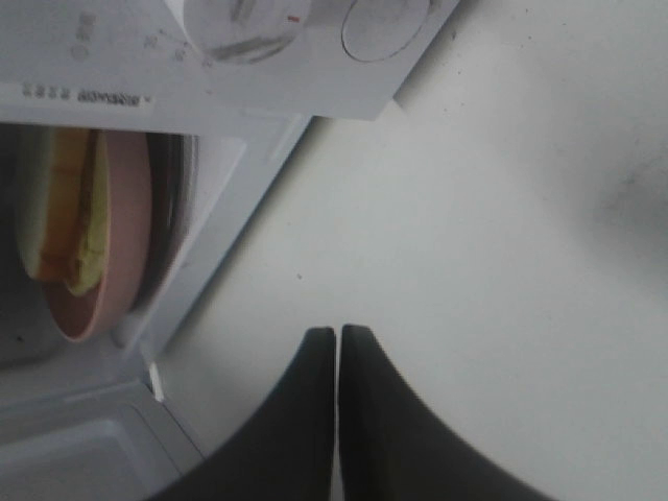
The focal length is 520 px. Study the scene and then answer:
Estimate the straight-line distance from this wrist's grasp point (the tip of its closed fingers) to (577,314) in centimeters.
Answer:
10.7

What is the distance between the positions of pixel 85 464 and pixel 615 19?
41.0 centimetres

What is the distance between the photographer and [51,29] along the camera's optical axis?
5.42 inches

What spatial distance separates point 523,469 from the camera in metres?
0.202

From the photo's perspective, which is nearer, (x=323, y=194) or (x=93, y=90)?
(x=93, y=90)

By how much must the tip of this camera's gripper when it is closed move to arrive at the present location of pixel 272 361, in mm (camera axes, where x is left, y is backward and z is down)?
(39, -210, 52)

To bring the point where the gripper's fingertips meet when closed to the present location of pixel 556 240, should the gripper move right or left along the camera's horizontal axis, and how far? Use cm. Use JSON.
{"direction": "right", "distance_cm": 8.0}

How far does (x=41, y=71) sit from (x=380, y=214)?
156 mm

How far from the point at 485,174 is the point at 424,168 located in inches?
1.26

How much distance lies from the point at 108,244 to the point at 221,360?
129mm

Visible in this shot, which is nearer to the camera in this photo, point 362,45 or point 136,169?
point 362,45

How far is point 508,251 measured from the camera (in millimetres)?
204

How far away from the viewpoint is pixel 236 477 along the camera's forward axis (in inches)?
2.50

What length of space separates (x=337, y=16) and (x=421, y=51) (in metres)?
0.049

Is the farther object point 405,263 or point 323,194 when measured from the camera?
point 323,194

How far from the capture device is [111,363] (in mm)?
436

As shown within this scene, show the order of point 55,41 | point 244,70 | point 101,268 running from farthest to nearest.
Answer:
point 101,268
point 244,70
point 55,41

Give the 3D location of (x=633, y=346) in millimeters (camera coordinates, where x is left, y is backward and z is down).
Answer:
(-97, -172, 38)

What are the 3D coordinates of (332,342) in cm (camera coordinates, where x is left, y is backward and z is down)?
(0.0, -10.7, 2.3)

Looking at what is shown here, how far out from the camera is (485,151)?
0.693 feet

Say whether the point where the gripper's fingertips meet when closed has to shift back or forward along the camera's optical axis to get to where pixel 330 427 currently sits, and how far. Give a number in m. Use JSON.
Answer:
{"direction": "back", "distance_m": 0.025}

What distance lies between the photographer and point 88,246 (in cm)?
34.9

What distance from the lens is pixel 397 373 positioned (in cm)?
9.5

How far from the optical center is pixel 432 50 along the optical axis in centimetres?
23.0

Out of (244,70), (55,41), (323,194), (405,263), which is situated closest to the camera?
(55,41)

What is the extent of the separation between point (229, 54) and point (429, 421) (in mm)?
118

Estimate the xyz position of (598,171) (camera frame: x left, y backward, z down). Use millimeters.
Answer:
(-90, -178, -20)
